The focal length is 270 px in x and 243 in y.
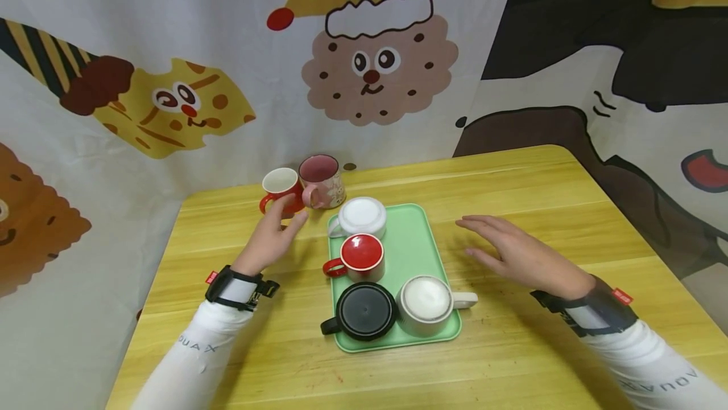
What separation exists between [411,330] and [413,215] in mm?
252

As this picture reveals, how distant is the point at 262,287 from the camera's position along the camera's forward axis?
421 millimetres

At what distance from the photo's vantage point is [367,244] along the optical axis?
1.491 feet

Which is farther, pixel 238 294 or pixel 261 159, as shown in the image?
pixel 261 159

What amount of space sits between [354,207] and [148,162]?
1.452ft

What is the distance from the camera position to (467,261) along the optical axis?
526 millimetres

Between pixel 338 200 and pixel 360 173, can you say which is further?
pixel 360 173

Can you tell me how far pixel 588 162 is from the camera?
2.042 ft

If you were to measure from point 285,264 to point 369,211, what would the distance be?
0.22 meters

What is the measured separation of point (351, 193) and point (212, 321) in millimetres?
408

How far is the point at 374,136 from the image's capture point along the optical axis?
1.954ft

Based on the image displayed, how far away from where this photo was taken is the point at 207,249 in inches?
24.31

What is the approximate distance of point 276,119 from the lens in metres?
0.53

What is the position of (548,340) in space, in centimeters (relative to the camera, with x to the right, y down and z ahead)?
(31.0, 24.7, 43.9)

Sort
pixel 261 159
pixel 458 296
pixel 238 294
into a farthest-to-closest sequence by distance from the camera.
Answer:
pixel 261 159 > pixel 458 296 > pixel 238 294

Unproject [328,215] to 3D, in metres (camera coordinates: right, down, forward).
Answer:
(-0.074, 0.027, 0.626)

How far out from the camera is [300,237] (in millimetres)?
592

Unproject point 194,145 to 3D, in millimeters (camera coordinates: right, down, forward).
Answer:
(-348, -140, 562)

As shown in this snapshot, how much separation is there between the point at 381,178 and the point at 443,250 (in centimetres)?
25.5

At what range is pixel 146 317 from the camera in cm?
51.9

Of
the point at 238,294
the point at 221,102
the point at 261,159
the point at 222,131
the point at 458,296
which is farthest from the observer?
the point at 261,159

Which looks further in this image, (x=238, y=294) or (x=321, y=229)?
(x=321, y=229)

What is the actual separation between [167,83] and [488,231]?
22.83 inches
